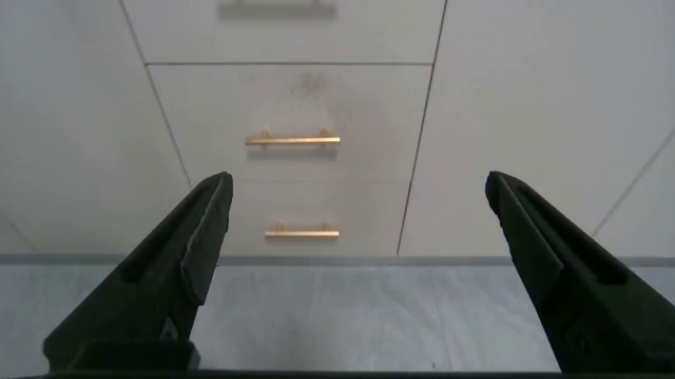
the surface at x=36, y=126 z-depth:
562 millimeters
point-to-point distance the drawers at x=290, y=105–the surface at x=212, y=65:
125 millimeters
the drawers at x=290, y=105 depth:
538 millimeters
